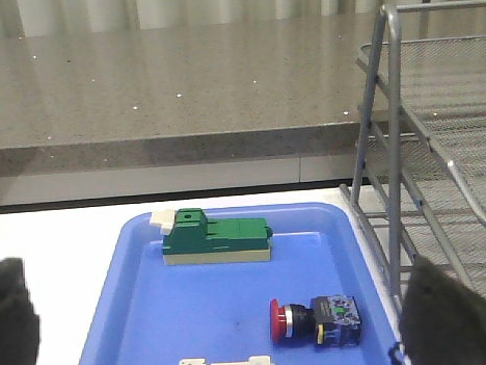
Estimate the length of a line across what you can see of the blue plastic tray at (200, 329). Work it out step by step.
Real size ≈ 25.4 cm
Opposite edges: (90, 329), (390, 329)
Size in pixels = 390 − 90 = 300 px
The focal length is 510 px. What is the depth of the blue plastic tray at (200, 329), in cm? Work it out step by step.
Depth = focal length × real size ÷ size in pixels = 510 × 25.4 ÷ 300 = 43.2 cm
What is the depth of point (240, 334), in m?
0.47
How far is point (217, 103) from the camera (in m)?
0.73
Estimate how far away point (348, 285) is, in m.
0.49
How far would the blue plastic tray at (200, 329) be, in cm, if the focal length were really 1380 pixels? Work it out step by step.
Depth = focal length × real size ÷ size in pixels = 1380 × 25.4 ÷ 300 = 116.8 cm
